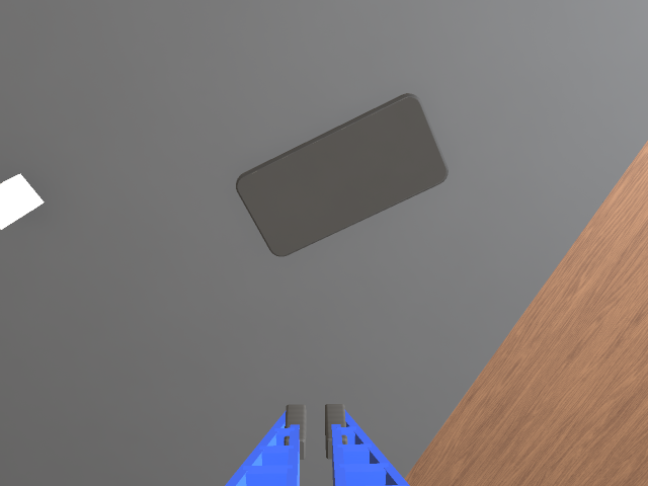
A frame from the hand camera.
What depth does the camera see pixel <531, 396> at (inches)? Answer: 56.6 inches.
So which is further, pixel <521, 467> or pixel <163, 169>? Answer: Pixel <521, 467>.
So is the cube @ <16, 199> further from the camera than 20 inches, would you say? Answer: No.
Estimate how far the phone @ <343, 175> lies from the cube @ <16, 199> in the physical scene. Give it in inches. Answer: 8.7 inches.
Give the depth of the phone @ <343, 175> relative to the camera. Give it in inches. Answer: 14.9 inches.
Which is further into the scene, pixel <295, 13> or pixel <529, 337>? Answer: Pixel <529, 337>.
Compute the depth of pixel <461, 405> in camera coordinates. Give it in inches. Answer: 56.6 inches.
